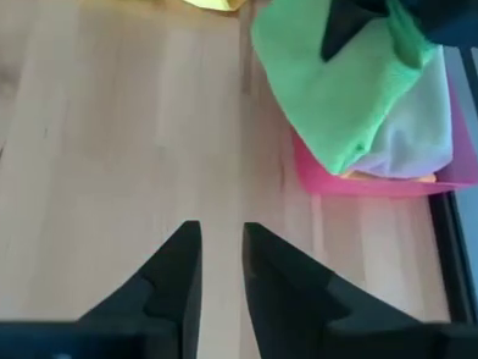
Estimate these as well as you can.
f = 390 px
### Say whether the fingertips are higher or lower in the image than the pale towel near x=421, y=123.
lower

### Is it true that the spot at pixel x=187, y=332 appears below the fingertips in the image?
yes

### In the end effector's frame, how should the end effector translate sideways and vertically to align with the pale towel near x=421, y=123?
right by 240 millimeters / down by 38 millimeters

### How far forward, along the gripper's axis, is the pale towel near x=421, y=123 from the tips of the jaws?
316 millimeters

